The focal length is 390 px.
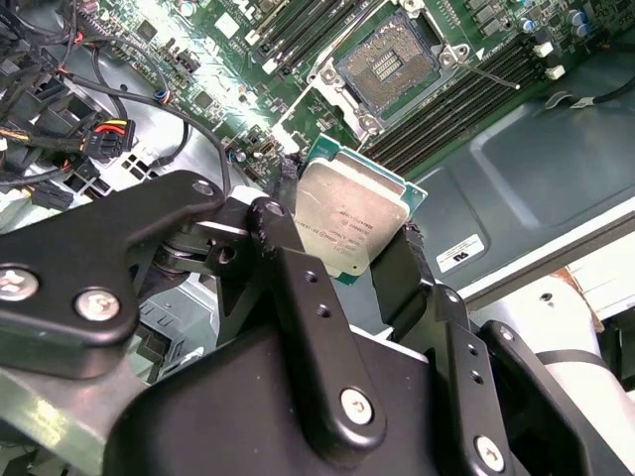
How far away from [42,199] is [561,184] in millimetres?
320

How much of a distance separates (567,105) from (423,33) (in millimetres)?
113

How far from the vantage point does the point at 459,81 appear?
290mm

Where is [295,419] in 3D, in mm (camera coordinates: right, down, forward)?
(-3, 30, 64)

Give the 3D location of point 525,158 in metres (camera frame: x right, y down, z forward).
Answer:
(0.143, -0.053, 0.266)

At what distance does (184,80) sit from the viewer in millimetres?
295

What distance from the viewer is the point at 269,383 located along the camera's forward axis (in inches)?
2.67

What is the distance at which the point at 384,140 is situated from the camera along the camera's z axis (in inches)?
12.46

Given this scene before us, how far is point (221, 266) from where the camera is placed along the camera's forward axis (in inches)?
4.44

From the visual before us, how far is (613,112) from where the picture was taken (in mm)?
237

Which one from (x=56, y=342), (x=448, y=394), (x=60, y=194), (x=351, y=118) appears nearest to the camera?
(x=56, y=342)

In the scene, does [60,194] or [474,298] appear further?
[60,194]

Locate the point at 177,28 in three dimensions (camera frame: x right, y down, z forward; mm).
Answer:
(-98, -147, 274)

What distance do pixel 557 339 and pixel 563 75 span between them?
9.24 inches

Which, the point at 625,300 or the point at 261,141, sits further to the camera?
the point at 625,300

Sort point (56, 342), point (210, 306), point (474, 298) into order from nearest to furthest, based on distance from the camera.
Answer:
1. point (56, 342)
2. point (474, 298)
3. point (210, 306)

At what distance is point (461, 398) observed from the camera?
76mm

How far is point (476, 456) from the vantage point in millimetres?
64

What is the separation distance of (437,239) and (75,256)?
0.237 m

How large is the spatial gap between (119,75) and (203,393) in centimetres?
31.8

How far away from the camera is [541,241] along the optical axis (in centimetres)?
20.8

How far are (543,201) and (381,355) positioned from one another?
19.2 cm
